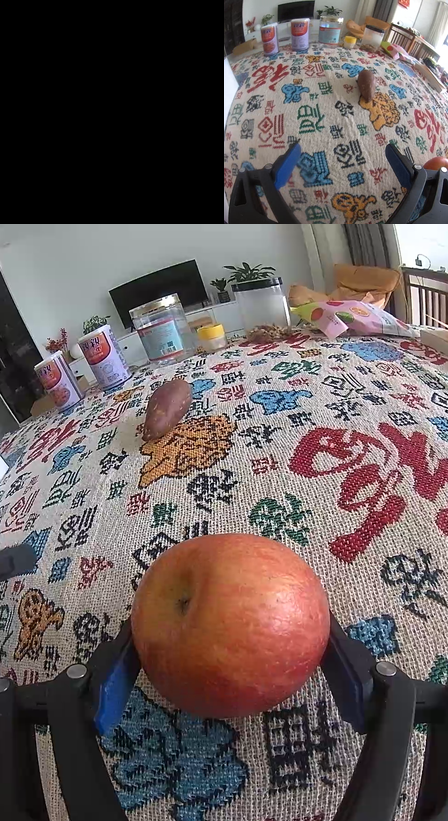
Is the spot at (283, 122) at less than 9.2 inches from the camera?
Answer: Yes
Work out how far the patterned tablecloth at pixel (316, 120) is from the sweet potato at pixel (366, 86).
Answer: 4.5 inches
What's the straight distance from the spot at (323, 174) over to the spot at (283, 122)?
Answer: 4.0 inches
